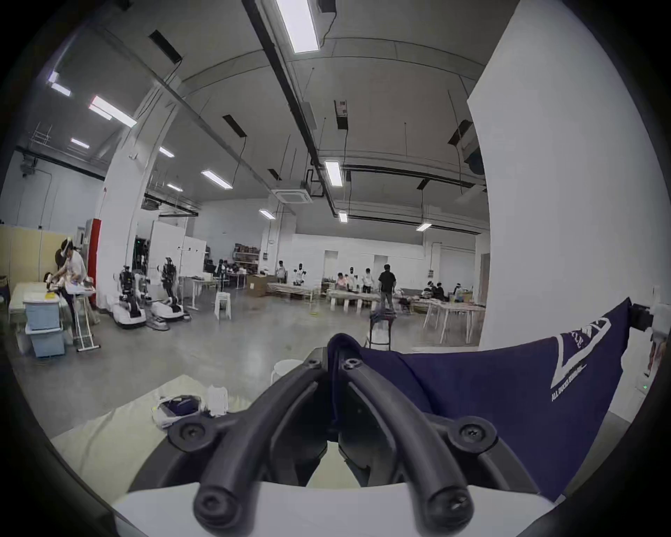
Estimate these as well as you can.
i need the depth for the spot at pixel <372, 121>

I'd estimate 437 centimeters.

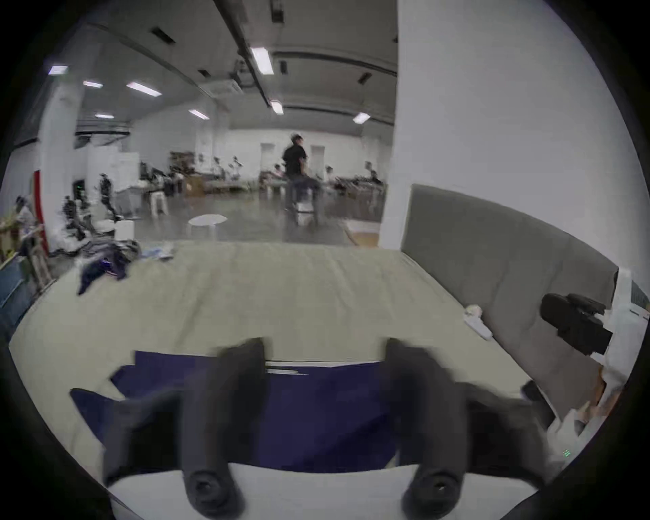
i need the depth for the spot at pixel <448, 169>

I'd estimate 72 centimeters.

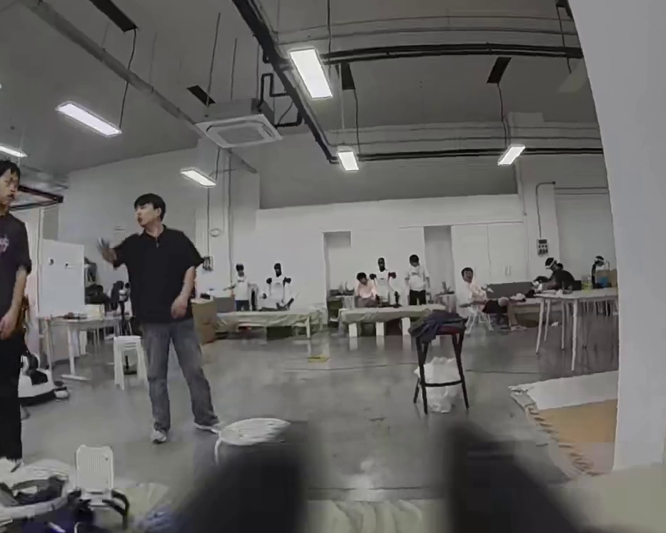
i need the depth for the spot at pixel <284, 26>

I'd estimate 606 centimeters.

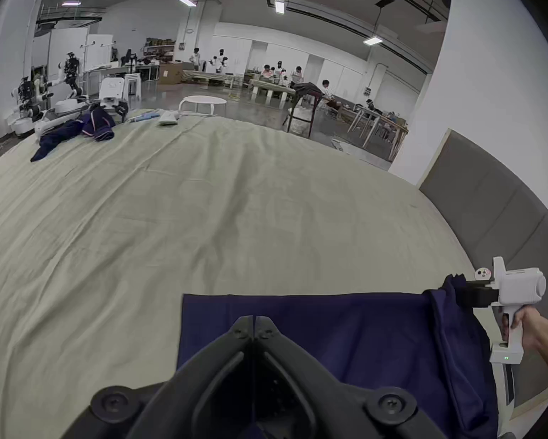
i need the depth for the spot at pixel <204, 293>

I'd estimate 21 centimeters.

